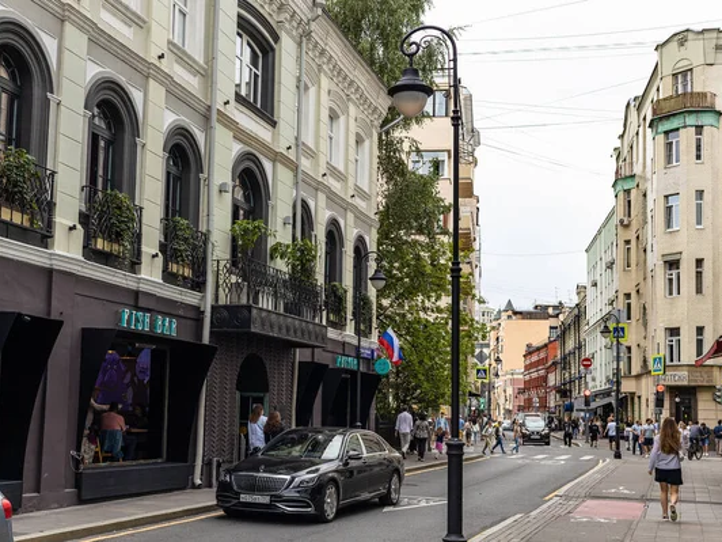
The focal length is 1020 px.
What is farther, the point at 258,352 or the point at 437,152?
the point at 437,152

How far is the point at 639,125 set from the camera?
211ft

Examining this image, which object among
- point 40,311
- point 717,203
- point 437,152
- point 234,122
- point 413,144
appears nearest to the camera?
point 40,311

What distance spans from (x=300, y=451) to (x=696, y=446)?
29.7m

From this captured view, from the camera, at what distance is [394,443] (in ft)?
122

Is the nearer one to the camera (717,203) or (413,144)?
(413,144)

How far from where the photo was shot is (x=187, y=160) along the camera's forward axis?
20277 mm

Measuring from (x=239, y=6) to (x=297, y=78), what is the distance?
3729 mm

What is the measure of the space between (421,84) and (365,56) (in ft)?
78.6

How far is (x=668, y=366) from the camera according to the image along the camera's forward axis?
2112 inches

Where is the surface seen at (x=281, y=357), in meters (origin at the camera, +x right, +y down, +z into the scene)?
(-1.91, 2.09, 24.45)

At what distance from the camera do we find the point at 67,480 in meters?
15.6

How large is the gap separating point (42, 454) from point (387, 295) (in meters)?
22.9

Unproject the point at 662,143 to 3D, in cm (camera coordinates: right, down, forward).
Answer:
(1651, -698, 5571)

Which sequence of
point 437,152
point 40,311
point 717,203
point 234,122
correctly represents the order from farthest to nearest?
1. point 437,152
2. point 717,203
3. point 234,122
4. point 40,311

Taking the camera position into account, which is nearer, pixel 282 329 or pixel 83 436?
pixel 83 436

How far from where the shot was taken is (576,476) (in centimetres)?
2850

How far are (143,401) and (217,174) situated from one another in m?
4.99

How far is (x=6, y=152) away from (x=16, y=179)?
0.41 metres

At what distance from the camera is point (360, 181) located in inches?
1269

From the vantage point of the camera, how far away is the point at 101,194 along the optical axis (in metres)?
16.6

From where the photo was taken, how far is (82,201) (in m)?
16.3

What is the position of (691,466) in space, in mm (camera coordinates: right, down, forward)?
(11326, 6699, 34936)
